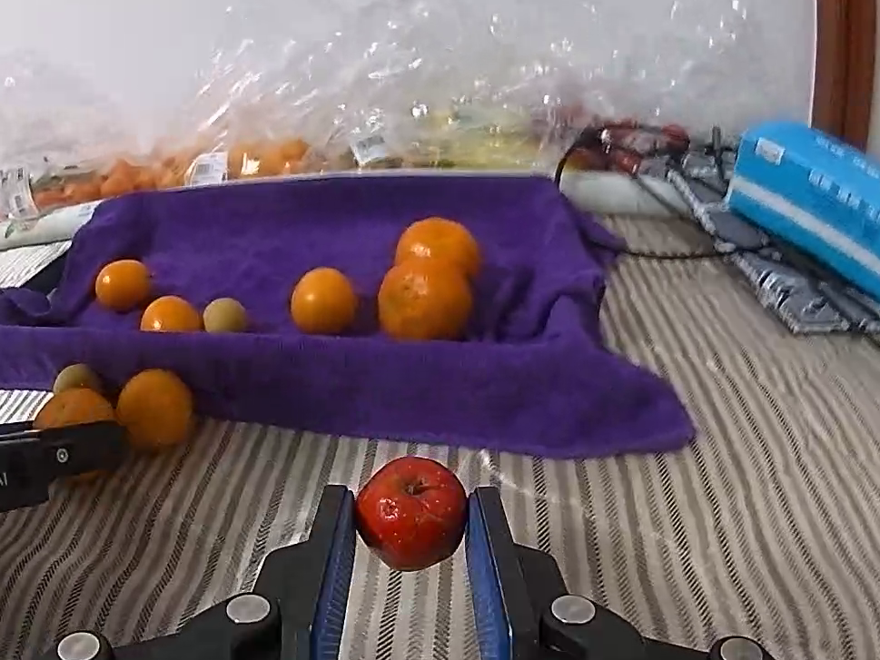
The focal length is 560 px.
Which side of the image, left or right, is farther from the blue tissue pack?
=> Left.
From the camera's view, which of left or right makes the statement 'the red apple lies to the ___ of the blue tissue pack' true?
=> Left.
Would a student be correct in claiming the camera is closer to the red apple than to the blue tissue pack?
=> Yes.
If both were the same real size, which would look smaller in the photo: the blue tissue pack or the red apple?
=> The blue tissue pack.
